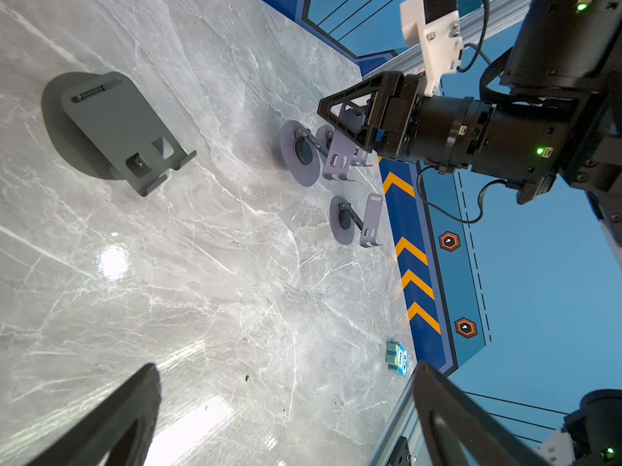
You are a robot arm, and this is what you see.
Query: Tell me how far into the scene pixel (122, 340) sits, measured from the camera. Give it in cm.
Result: Depth: 19 centimeters.
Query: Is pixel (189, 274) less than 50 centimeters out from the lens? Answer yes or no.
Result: yes
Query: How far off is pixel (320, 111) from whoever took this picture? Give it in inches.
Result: Roughly 12 inches.
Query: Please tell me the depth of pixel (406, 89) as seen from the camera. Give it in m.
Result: It's about 0.23 meters away.
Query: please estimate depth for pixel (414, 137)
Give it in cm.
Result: Its depth is about 26 centimeters.
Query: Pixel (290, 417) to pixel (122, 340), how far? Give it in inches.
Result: It's about 9 inches.
